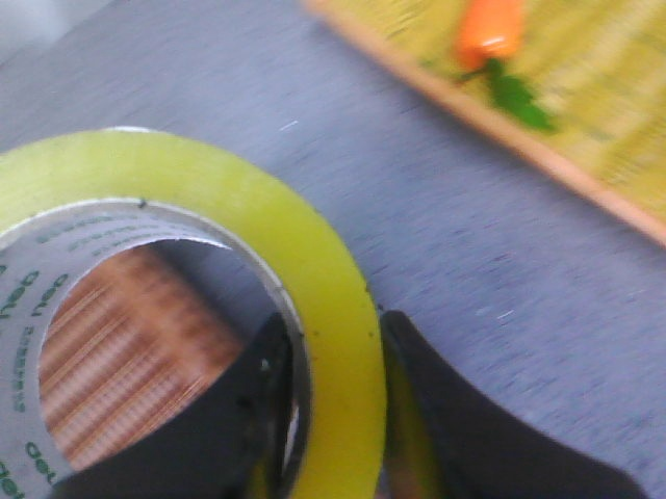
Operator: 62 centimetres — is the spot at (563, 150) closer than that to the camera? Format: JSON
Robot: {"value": true}
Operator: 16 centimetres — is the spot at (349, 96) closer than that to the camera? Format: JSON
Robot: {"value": false}
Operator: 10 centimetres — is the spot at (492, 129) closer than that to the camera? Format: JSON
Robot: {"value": false}
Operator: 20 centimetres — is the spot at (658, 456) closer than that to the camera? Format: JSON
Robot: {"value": false}
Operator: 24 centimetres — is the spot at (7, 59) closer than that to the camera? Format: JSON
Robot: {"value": false}
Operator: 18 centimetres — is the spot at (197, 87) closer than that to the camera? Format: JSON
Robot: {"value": false}
